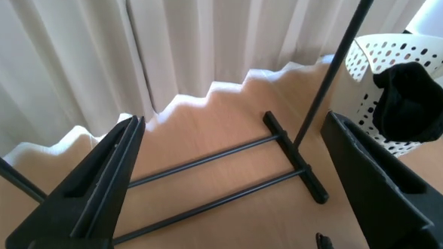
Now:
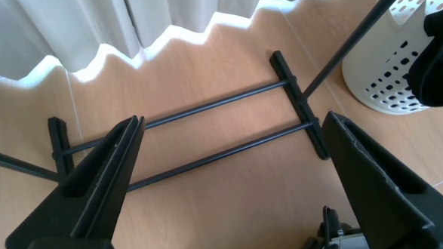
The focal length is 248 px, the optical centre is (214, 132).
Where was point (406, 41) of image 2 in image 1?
[366, 94]
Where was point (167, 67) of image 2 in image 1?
[174, 128]
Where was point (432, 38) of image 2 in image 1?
[382, 89]
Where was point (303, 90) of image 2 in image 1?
[293, 141]
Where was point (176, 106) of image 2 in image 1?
[182, 160]
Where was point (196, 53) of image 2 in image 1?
[199, 116]
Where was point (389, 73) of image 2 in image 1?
[362, 121]
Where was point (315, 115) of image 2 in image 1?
[307, 162]
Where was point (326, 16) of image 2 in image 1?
[307, 83]
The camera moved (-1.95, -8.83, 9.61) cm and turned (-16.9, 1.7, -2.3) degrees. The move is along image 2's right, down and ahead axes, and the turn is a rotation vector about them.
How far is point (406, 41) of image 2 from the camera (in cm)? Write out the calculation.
Match in image 1: (366, 94)
Lens distortion: small
Corrected for the turn = (366, 94) rotated by (16.9, -1.7, 2.3) degrees = (372, 21)
Disparity in x = 372 - 406 = -34 px
Pixels from centre = 372 - 214 = 158 px
Depth = (focal length · move right - pixels from centre · move ahead) / disparity = (248 · (-1.95) - 158 · 9.61) / (-34) = (-483.6 - 1518.38) / (-34) = -2001.98 / (-34) = 58.9 cm
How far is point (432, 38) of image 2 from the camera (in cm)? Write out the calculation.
Match in image 1: (382, 89)
Lens distortion: small
Corrected for the turn = (382, 89) rotated by (16.9, -1.7, 2.3) degrees = (390, 16)
Disparity in x = 390 - 432 = -42 px
Pixels from centre = 390 - 214 = 176 px
Depth = (focal length · move right - pixels from centre · move ahead) / disparity = (248 · (-1.95) - 176 · 9.61) / (-42) = (-483.6 - 1691.36) / (-42) = -2174.96 / (-42) = 51.8 cm
